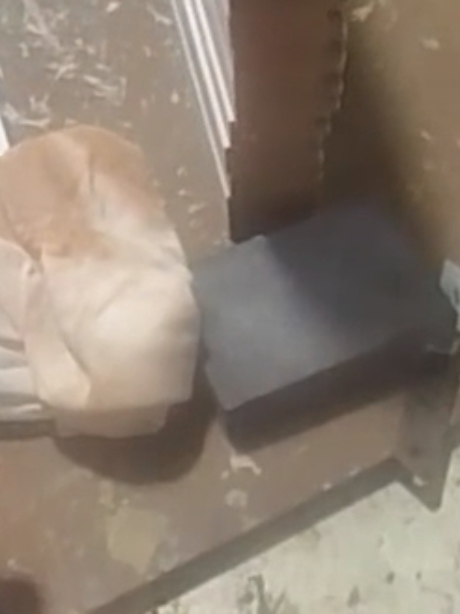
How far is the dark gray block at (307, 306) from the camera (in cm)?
41.4
